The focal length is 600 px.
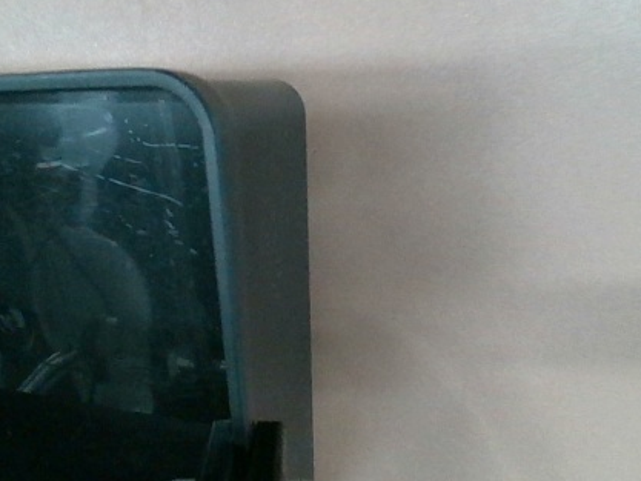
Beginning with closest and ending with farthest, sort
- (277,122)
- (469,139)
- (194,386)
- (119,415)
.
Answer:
(277,122), (469,139), (194,386), (119,415)

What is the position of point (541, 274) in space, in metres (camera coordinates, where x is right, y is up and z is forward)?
(0.082, -0.013, 0.225)

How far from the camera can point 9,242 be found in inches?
10.55

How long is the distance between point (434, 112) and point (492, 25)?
35mm

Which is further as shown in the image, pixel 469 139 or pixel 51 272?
pixel 51 272

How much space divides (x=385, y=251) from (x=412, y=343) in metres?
0.040

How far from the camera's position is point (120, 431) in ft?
0.913

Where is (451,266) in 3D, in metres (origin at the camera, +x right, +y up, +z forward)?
(0.050, -0.010, 0.232)

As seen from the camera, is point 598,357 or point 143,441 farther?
point 143,441

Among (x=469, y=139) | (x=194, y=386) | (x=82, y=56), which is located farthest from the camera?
(x=194, y=386)

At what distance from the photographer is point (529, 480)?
0.819 ft

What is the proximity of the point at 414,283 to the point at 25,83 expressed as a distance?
0.508 ft

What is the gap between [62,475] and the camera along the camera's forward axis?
0.866 feet

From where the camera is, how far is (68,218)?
25.2 centimetres

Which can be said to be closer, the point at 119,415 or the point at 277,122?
the point at 277,122

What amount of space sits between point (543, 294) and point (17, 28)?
238mm

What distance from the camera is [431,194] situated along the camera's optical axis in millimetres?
225

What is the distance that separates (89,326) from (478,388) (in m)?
0.177

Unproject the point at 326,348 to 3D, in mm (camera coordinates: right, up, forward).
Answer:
(2, -45, 251)

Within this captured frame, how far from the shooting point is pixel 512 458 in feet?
0.815

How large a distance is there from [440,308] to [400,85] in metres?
0.087

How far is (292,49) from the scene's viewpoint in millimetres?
221

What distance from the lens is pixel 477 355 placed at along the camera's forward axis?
23.9 centimetres
